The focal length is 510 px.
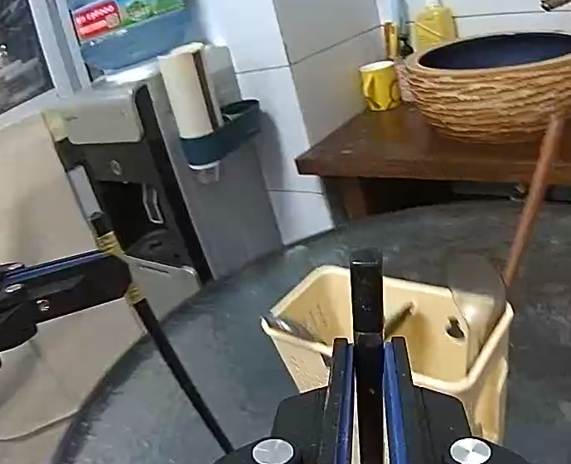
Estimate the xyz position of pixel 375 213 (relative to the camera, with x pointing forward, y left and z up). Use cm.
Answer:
(106.0, -18.7, 3.9)

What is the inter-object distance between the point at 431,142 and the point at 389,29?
1.389ft

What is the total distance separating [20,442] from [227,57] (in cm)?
106.9

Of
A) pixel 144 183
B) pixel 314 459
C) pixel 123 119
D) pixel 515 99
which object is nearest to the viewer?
pixel 314 459

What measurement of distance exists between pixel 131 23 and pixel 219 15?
21.1 centimetres

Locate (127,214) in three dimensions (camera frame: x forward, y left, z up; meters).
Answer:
(1.211, 0.390, 0.042)

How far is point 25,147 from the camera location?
1086 millimetres

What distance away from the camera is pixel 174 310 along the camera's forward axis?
0.67 m

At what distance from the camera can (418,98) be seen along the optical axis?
2.960 feet

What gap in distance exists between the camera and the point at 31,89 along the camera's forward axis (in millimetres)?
1130

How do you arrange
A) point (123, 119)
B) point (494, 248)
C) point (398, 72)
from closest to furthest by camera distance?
point (494, 248) → point (123, 119) → point (398, 72)

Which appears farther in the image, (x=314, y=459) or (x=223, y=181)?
(x=223, y=181)

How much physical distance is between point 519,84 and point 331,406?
785 millimetres

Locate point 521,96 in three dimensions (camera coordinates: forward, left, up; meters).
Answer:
(0.744, -0.378, 0.222)

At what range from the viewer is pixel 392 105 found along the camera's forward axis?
119.3cm

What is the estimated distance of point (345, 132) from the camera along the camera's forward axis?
1.12 m

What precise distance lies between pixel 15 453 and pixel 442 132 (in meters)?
1.25

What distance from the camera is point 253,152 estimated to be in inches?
46.98

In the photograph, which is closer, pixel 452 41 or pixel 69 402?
pixel 452 41

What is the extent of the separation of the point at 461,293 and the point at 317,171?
77.9 cm

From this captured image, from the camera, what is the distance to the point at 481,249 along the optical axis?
592 mm

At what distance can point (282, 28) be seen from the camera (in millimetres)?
992
